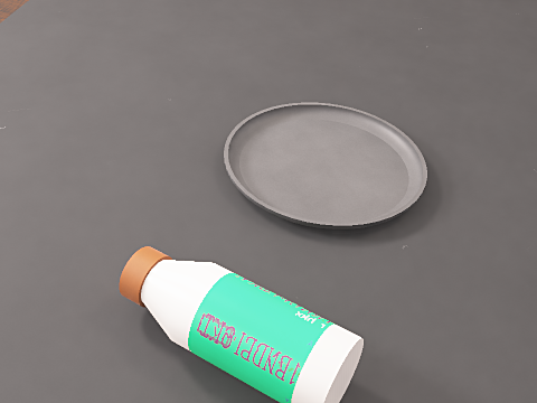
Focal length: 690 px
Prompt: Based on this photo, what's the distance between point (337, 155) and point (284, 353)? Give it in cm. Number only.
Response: 21.8

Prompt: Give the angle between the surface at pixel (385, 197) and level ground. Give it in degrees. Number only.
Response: 0

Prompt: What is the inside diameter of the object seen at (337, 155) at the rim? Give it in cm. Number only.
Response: 13.8

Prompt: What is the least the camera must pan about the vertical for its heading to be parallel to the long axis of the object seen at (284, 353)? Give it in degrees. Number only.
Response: 62

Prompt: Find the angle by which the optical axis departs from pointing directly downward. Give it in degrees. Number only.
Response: 50

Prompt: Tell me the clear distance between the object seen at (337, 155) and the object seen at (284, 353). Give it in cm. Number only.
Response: 7.7

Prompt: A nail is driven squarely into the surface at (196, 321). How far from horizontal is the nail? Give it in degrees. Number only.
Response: 34

